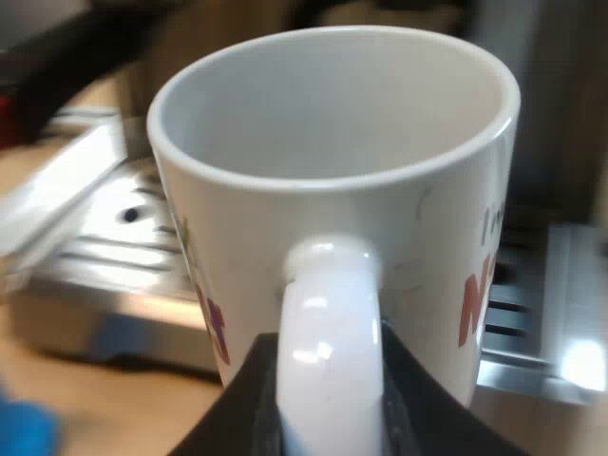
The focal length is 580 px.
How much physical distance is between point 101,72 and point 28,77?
39 millimetres

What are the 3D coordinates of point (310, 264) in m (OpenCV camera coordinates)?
(0.000, 0.005, 0.104)

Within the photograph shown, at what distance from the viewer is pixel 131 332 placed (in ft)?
1.01

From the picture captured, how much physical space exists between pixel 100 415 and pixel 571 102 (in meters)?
0.30

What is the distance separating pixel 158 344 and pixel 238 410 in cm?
23.9

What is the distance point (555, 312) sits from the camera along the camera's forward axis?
281 mm

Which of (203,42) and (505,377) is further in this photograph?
(203,42)

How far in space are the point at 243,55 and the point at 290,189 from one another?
0.223ft

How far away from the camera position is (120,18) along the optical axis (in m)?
0.24

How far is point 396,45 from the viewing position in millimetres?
152

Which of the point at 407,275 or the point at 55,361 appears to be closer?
the point at 407,275

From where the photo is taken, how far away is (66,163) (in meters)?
0.44

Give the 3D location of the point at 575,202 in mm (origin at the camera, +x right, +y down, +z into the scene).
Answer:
(145, -20, 323)

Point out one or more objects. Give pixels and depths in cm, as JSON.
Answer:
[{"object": "drip tray", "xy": [95, 252], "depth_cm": 34.7}]

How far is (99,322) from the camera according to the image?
311mm

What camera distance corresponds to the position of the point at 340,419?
0.08m

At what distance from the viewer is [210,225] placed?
116 mm

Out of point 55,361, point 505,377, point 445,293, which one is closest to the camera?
point 445,293
